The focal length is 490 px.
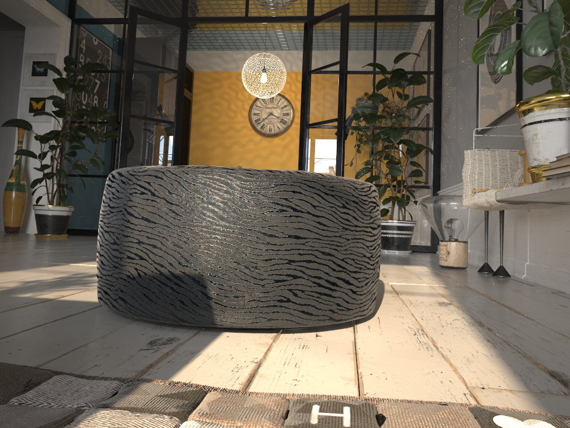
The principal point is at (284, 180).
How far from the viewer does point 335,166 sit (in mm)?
4599

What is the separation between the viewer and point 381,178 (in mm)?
4900

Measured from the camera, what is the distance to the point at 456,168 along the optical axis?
4135 millimetres

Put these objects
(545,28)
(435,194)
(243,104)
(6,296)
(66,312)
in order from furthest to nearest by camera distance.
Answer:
(243,104) > (435,194) > (545,28) > (6,296) > (66,312)

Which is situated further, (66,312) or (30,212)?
(30,212)

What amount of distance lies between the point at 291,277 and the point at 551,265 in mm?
1655

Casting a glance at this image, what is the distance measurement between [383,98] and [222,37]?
163 inches

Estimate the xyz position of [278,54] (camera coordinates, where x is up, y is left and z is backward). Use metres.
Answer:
(2.01, 0.11, -7.90)

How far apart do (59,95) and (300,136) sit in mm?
2640

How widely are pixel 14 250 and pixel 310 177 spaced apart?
97.7 inches

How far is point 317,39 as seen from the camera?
4974 mm

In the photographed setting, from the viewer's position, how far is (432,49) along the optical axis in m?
4.95

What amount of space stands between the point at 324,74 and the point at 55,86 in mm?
2867

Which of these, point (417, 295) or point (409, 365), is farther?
point (417, 295)

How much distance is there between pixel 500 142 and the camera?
9.70 feet

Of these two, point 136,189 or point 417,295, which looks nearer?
point 136,189

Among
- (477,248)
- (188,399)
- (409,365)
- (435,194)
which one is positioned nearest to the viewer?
(188,399)

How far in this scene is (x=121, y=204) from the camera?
1.07m

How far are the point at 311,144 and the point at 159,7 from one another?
7.47 ft

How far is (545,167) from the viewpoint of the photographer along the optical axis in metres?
1.56

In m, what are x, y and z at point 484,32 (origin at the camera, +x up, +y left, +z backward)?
(0.52, -0.70, -1.72)

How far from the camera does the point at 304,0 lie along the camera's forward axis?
5.17 meters

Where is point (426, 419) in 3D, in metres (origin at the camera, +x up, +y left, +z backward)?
(-0.26, -0.15, -0.53)
